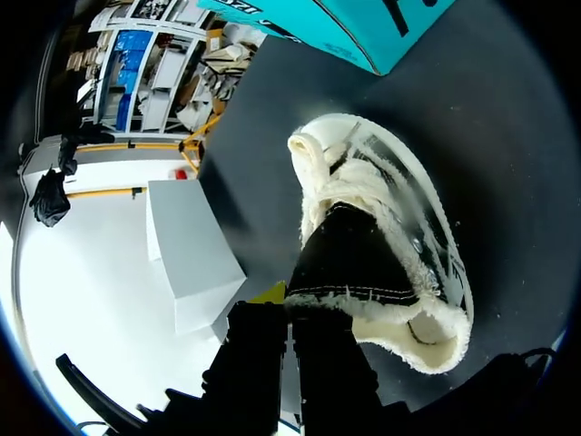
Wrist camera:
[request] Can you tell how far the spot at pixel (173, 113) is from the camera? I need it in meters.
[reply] It's 1.805 meters away.
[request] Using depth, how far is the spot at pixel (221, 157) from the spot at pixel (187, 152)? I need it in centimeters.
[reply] Around 186.8 centimeters.
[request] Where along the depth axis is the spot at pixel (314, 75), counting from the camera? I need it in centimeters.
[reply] Roughly 19.8 centimeters.
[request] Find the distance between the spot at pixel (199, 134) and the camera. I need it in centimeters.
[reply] It's about 181.5 centimeters away.
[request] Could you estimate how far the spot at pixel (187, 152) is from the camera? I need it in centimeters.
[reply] I'd estimate 182.1 centimeters.
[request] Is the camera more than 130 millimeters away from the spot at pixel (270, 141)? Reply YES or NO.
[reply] YES
